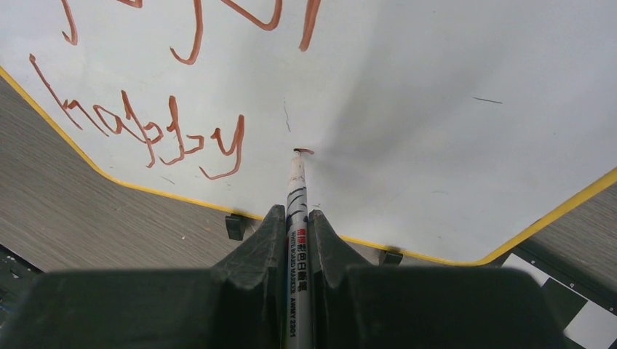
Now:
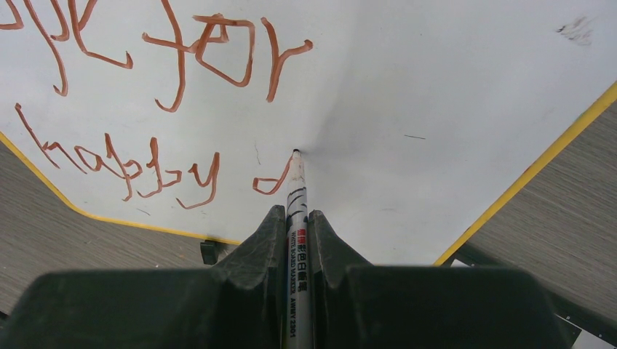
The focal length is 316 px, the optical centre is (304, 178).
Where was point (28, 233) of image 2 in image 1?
[63, 196]
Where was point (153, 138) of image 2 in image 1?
[172, 97]
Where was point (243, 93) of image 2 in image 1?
[271, 39]
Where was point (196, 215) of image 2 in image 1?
[220, 186]
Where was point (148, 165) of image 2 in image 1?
[168, 128]
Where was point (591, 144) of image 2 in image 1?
out of view
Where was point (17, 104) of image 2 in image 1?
[31, 55]
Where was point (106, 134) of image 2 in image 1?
[123, 91]
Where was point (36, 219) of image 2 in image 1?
[70, 183]
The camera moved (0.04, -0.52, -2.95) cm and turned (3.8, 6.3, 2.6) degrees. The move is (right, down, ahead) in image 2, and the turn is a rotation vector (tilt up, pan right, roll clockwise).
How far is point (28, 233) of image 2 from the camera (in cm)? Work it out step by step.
Match in image 1: (63, 196)
Lens distortion: small
Without the rotation = (63, 196) rotated by (-3.8, -6.3, -2.6) degrees = (2, 233)
Disparity in x = 2 - 28 = -26 px
Pixels from centre = 2 - 304 = -302 px
Depth = (focal length * move right - pixels from centre * move ahead) / disparity = (316 * 0.04 - (-302) * (-2.95)) / (-26) = (12.64 - 890.9) / (-26) = -878.26 / (-26) = 33.8 cm
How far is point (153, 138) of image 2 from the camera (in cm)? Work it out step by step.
Match in image 1: (172, 97)
Lens distortion: small
Without the rotation = (172, 97) rotated by (-3.8, -6.3, -2.6) degrees = (128, 122)
Disparity in x = 128 - 153 = -25 px
Pixels from centre = 128 - 304 = -176 px
Depth = (focal length * move right - pixels from centre * move ahead) / disparity = (316 * 0.04 - (-176) * (-2.95)) / (-25) = (12.64 - 519.2) / (-25) = -506.56 / (-25) = 20.3 cm
